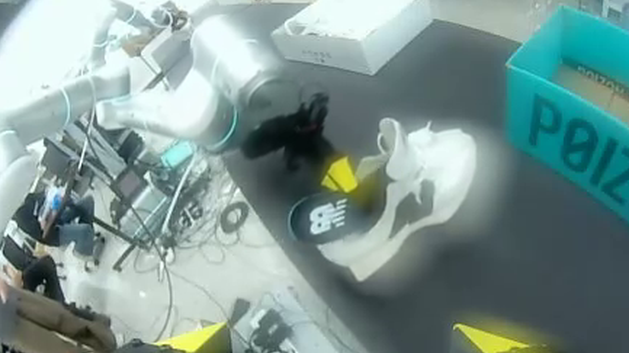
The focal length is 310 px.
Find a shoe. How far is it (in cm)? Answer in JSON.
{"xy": [427, 167], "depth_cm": 40.2}
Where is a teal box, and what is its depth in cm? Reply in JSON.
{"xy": [575, 135], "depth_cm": 31.8}
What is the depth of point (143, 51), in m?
3.043
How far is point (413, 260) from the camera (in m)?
0.432
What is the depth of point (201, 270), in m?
1.626
